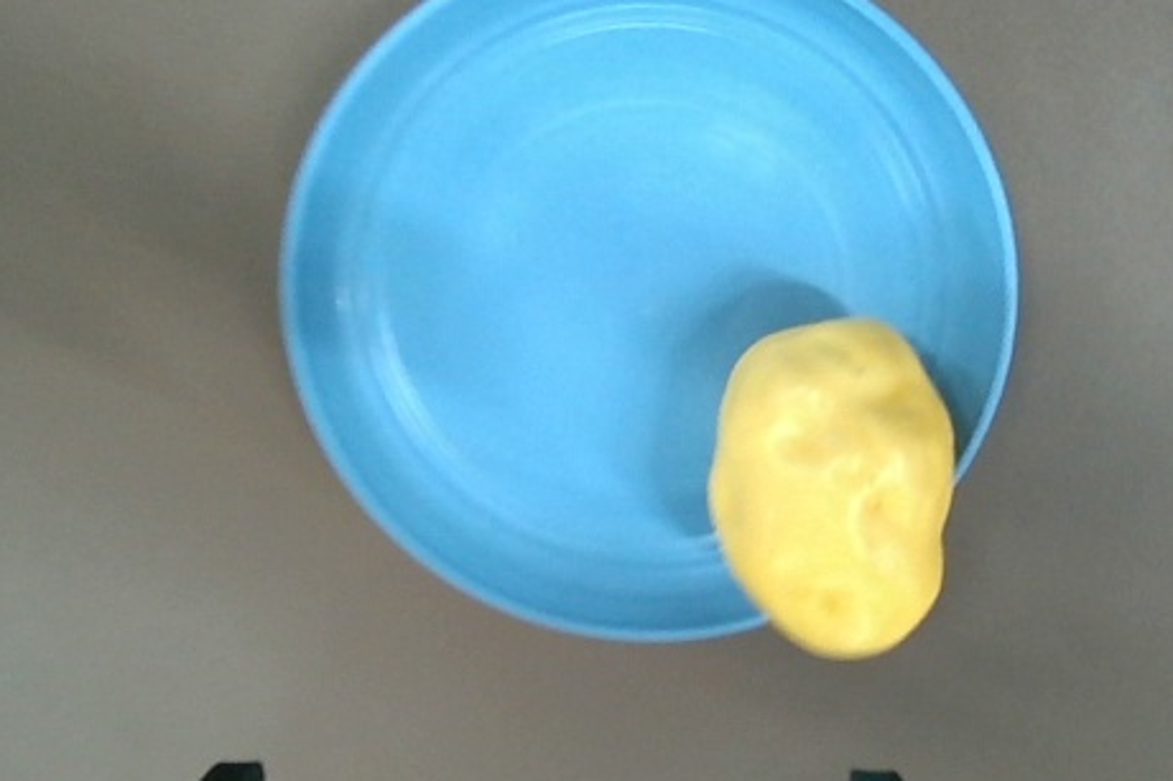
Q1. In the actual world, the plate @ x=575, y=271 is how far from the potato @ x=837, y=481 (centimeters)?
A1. approx. 9.7 cm

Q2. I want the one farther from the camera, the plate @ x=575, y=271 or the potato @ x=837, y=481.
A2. the plate

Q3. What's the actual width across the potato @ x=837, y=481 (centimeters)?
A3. approx. 6.3 cm

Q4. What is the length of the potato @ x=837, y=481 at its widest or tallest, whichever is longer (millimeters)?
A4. approx. 92 mm

